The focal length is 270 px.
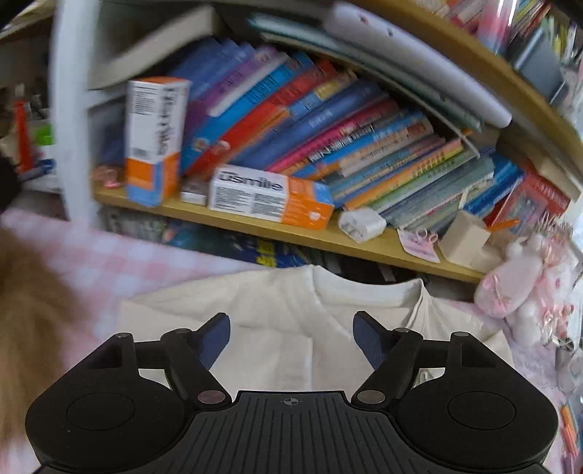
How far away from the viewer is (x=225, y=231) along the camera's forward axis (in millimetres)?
412

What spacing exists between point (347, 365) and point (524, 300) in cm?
33.6

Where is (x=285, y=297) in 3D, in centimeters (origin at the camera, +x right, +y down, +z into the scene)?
(-0.7, 4.8, 28.1)

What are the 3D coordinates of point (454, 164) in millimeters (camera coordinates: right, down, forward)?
(241, -130, 338)

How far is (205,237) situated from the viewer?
0.39 metres

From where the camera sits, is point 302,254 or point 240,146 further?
point 302,254

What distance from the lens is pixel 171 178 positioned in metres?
0.30

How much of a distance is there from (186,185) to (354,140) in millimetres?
220

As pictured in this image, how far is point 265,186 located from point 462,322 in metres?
0.33

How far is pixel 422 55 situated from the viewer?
0.17m

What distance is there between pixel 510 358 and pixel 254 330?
0.36 metres

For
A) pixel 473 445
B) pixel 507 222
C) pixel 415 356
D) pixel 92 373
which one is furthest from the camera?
pixel 507 222

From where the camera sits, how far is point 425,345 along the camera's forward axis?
0.09 meters

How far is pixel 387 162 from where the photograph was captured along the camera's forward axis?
0.35m

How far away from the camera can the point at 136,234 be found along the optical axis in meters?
0.35

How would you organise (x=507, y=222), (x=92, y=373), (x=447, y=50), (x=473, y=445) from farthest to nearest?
(x=507, y=222), (x=447, y=50), (x=92, y=373), (x=473, y=445)

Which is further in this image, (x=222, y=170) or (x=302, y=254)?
(x=302, y=254)

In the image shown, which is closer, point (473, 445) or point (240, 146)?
point (473, 445)

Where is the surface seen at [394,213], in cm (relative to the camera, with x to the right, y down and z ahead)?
(15.2, -5.7, 38.4)

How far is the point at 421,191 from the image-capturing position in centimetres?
36.6

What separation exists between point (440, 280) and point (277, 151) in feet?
1.05

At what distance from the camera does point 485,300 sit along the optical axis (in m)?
0.36

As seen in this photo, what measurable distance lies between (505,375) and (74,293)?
327 millimetres
